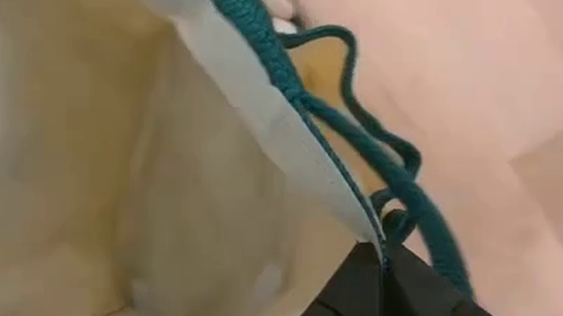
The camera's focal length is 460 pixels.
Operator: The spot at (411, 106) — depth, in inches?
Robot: Approximately 8.6 in.
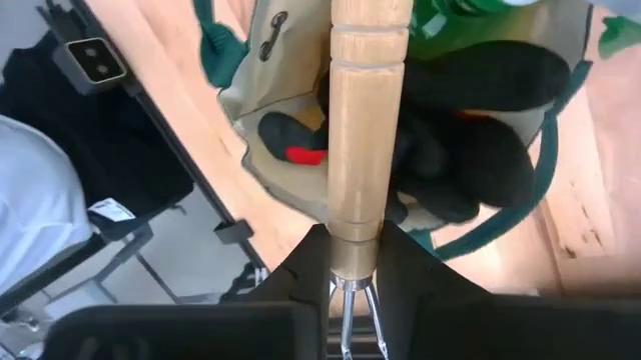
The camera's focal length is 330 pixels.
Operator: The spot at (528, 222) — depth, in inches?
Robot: Approximately 11.9 in.
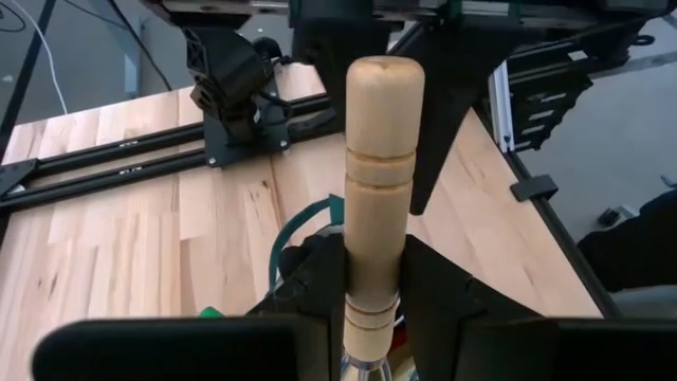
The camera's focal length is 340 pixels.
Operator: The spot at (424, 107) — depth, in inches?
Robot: Approximately 5.2 in.
